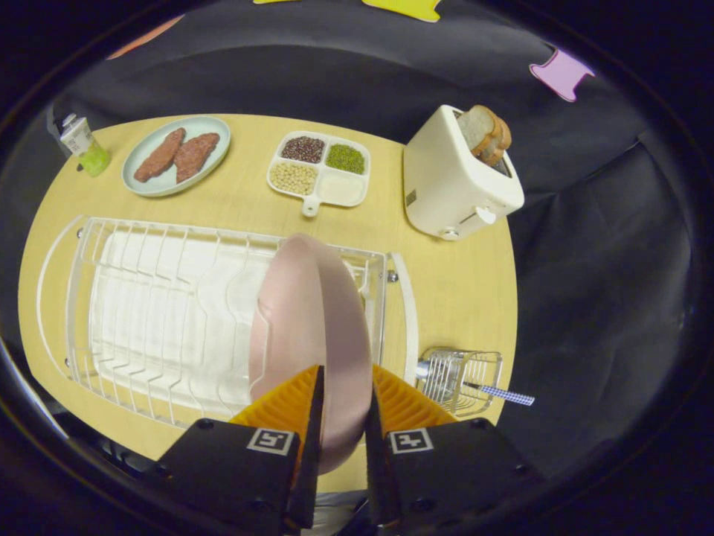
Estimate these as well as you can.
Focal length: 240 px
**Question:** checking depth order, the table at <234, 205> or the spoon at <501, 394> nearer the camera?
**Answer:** the spoon

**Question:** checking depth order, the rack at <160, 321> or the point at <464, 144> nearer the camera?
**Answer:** the rack at <160, 321>

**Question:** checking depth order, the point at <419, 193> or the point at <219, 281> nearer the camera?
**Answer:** the point at <219, 281>

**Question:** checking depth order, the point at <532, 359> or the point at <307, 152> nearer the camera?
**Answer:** the point at <307, 152>

